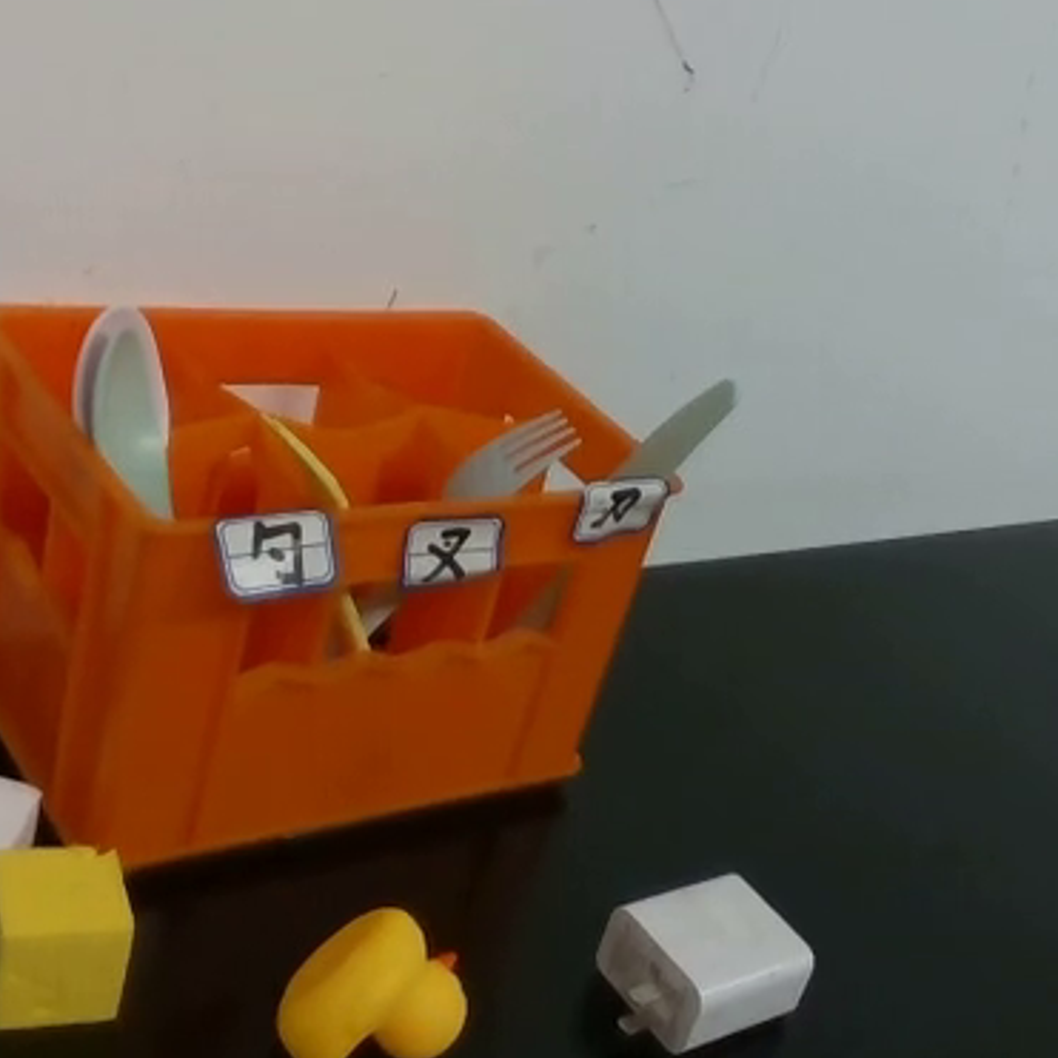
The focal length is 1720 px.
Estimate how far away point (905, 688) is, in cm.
80.4
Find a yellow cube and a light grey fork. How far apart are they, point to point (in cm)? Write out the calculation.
Yellow cube: pixel (55, 933), depth ≈ 47.4 cm
Light grey fork: pixel (537, 443), depth ≈ 60.7 cm
Offset across the image ≈ 19.6 cm
Depth offset = 60.7 − 47.4 = 13.3 cm
Distance = √(offset across the image² + depth offset²) = √(19.6² + 13.3²) = 23.7 cm
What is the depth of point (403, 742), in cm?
58.9
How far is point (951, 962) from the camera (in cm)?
63.6
